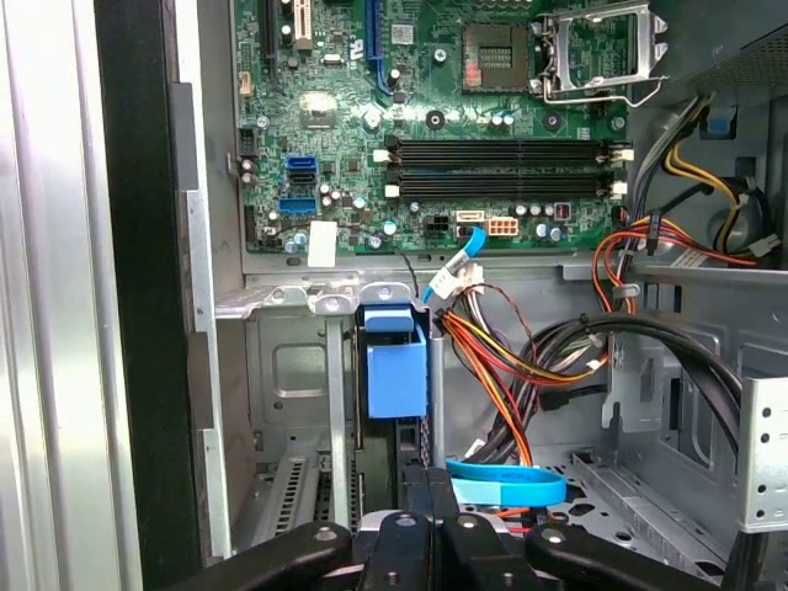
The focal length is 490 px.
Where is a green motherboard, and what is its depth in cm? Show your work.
Position in the image: (392, 116)
Edge pixels: (239, 127), (624, 127)
Apparent size = 624 − 239 = 385 px
Physical size ≈ 24.2 cm
Depth = focal length × physical size ÷ apparent size = 490 × 24.2 ÷ 385 = 30.8 cm
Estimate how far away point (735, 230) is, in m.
0.330
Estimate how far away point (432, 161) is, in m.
0.299
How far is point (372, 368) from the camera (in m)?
0.171
